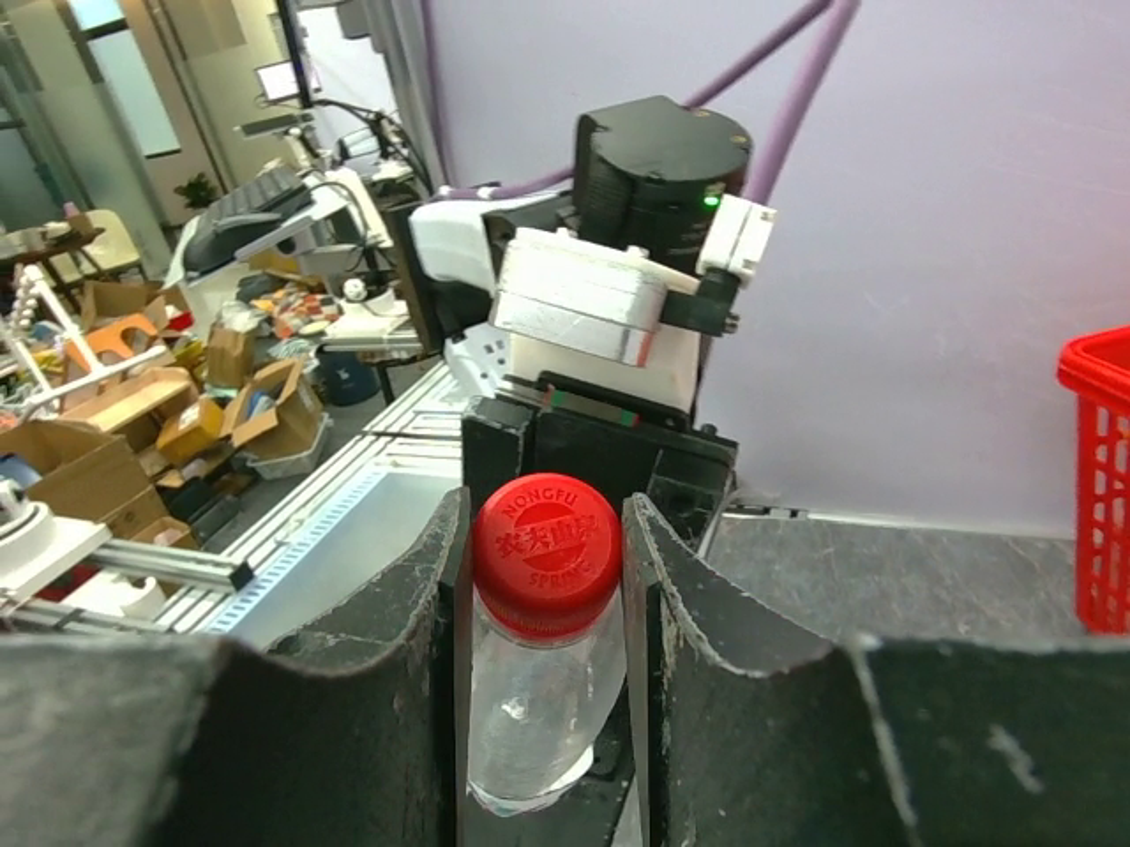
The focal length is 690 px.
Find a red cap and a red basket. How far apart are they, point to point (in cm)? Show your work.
Red cap: at (548, 530), depth ≈ 12.0 cm
Red basket: at (1097, 360), depth ≈ 43.7 cm
Difference in the image plane ≈ 34.9 cm
Depth difference = 43.7 − 12.0 = 31.7 cm
Total distance = √(difference in the image plane² + depth difference²) = √(34.9² + 31.7²) = 47.1 cm
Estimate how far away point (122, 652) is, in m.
0.034
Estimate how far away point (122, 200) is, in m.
4.757
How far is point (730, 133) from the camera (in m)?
0.240
